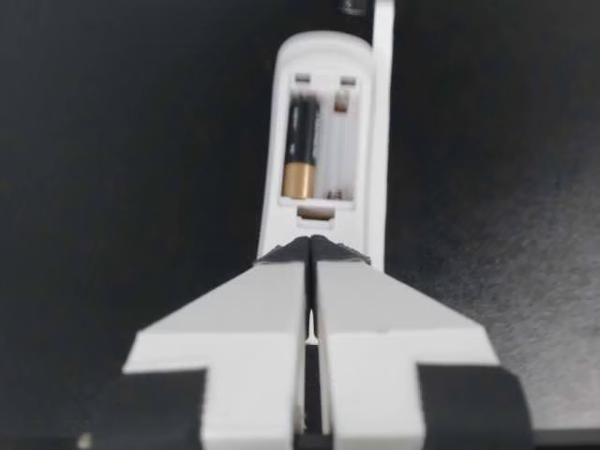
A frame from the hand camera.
<question>What is the depth value of the surface at 52,294?</question>
<answer>Around 256 mm.</answer>
<question>What is the depth value of the surface at 4,307?</question>
<answer>Around 256 mm.</answer>
<question>What is the depth value of the surface at 158,170?</question>
<answer>Around 271 mm.</answer>
<question>What is the depth value of the surface at 426,268?</question>
<answer>Around 258 mm.</answer>
